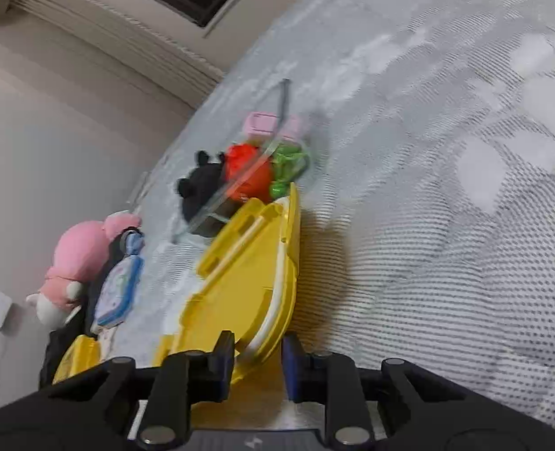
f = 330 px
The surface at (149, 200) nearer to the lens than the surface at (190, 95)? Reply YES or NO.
YES

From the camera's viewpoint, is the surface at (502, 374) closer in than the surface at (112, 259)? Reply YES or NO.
YES

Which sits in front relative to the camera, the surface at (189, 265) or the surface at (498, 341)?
the surface at (498, 341)

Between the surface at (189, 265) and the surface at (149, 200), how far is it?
78.0 centimetres

